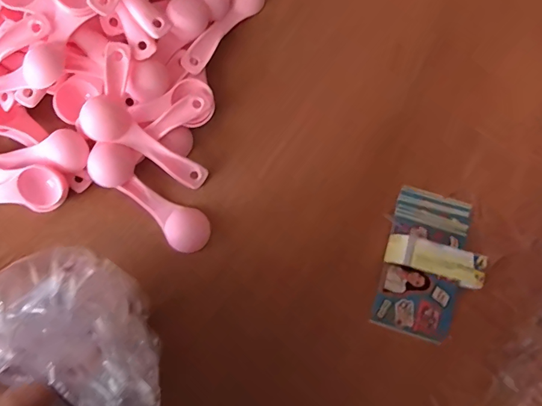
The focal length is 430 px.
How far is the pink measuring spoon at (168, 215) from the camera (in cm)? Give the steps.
Edge pixels: (95, 144), (204, 246)
Physical size parallel to the image plane ≈ 12.3 cm
Size in pixels = sqrt((204 - 95)^2 + (246 - 144)^2) = 149 px
Depth = focal length * physical size / size in pixels = 430 * 12.3 / 149 = 35.5 cm
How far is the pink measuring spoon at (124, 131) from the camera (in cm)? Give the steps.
Edge pixels: (87, 100), (197, 188)
Physical size parallel to the image plane ≈ 11.4 cm
Size in pixels = sqrt((197 - 87)^2 + (188 - 100)^2) = 141 px
Depth = focal length * physical size / size in pixels = 430 * 11.4 / 141 = 34.8 cm
